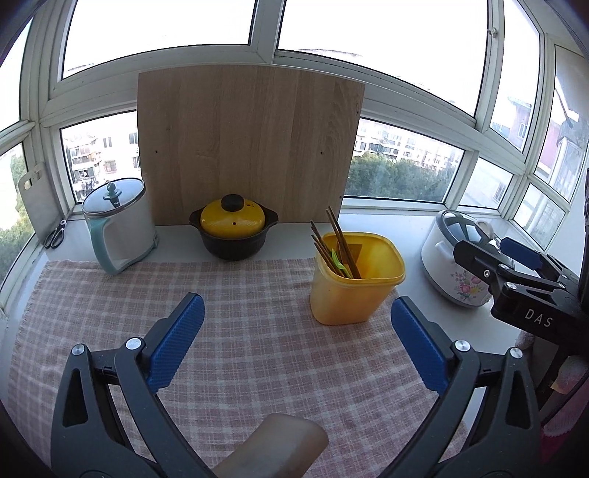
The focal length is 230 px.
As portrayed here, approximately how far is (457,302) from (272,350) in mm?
443

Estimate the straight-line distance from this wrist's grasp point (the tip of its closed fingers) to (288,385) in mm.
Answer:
257

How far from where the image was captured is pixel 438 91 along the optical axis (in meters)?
0.579

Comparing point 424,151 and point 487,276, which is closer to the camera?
point 487,276

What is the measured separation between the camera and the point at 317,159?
1.835ft

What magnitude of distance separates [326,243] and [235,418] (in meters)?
0.321

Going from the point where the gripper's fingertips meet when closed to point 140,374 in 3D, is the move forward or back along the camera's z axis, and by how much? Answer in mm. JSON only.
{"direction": "back", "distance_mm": 80}

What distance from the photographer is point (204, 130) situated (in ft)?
1.492

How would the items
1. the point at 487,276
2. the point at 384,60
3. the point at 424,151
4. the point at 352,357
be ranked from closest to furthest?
the point at 487,276, the point at 352,357, the point at 384,60, the point at 424,151

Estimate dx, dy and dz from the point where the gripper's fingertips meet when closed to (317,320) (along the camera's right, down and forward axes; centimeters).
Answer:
(4.1, 12.9, 26.9)

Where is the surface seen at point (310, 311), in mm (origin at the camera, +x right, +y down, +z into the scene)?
(30, 150, 416)

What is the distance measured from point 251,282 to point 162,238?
0.899ft

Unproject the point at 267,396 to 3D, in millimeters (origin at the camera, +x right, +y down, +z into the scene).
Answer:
(-42, 245, 273)

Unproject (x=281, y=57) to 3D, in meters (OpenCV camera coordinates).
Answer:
(-0.035, -0.439, 0.447)

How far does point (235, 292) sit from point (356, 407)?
306mm

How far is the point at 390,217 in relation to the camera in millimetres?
768

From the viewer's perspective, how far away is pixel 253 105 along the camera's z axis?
17.74 inches

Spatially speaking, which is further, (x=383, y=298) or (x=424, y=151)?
(x=424, y=151)

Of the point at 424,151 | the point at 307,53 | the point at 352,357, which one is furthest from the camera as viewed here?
the point at 424,151

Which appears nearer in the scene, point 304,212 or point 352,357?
point 352,357

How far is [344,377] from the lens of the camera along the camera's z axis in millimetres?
310

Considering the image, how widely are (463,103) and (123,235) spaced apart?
1.189 m

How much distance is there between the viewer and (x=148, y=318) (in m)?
0.335

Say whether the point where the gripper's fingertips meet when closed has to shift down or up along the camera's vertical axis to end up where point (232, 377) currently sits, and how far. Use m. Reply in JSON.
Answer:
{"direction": "down", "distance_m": 0.188}

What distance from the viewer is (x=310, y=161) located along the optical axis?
55.9 centimetres

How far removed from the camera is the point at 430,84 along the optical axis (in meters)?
0.562

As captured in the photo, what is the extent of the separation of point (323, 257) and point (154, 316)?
0.325 metres
